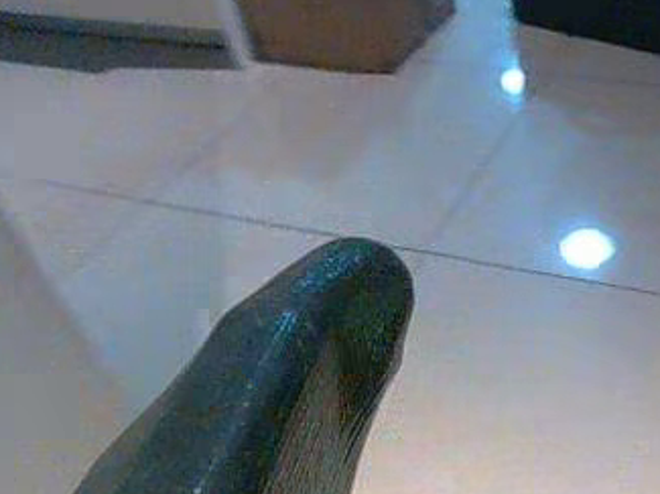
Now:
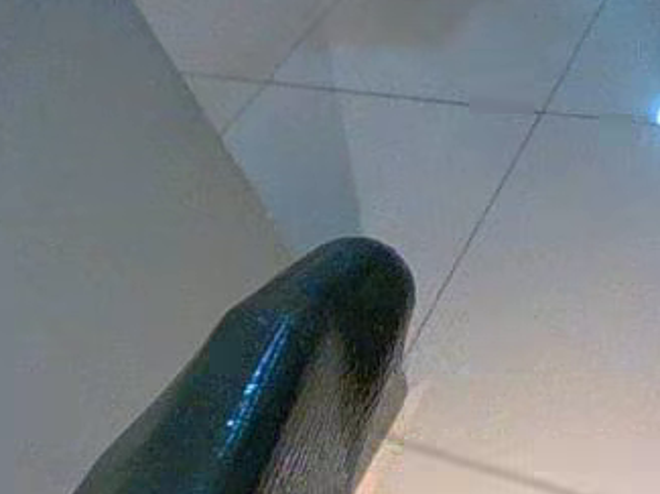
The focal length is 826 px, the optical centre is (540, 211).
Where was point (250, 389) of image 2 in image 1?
on the gripper
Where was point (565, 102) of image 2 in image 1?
[451, 244]
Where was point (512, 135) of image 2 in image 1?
hidden
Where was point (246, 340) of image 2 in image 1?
on the gripper
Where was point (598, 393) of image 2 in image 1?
out of view
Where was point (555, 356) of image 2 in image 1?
out of view
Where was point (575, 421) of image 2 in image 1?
out of view
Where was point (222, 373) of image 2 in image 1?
on the gripper
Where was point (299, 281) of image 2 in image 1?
on the gripper
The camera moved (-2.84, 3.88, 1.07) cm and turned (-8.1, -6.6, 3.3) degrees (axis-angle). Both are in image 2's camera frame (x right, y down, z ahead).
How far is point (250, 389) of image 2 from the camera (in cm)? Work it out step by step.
In image 1: it moves with the camera, so can't triangulate
Estimated depth ≈ 6.8 cm
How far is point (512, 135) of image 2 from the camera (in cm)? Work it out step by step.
In image 1: hidden, so can't triangulate
Estimated depth ≈ 115.4 cm
